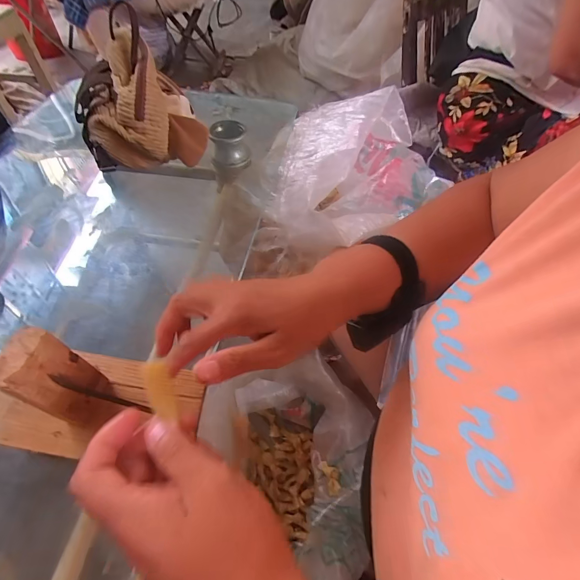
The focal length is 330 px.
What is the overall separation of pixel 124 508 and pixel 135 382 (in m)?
0.153

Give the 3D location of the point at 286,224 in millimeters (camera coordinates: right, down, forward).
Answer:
(-6, -99, 503)

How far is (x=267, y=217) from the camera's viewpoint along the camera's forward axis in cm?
52.2

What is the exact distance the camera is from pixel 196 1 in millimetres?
1318

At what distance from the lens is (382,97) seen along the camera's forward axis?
523 mm

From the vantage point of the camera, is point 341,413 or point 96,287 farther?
point 341,413

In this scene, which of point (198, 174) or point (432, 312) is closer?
point (432, 312)

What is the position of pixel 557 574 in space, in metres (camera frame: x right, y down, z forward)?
(0.113, 0.120, 0.142)

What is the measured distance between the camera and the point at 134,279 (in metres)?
0.409

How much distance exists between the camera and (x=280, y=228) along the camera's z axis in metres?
0.525

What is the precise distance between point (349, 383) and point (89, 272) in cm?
47.4

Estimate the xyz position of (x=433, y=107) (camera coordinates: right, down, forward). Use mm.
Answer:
(409, -522, 956)

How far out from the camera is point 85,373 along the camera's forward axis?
271 millimetres

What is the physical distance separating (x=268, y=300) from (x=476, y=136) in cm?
78.4

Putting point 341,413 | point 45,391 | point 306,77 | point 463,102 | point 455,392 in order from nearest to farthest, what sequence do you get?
point 455,392 → point 45,391 → point 341,413 → point 463,102 → point 306,77

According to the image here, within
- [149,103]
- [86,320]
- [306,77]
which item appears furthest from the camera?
[306,77]

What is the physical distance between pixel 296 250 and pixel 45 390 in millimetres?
365

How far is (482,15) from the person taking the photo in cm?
71.7

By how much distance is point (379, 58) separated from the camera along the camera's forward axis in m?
1.380

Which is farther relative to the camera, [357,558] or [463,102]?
[463,102]

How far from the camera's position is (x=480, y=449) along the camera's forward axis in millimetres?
190

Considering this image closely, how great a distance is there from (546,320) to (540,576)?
0.118 meters

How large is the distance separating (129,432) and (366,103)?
539 millimetres
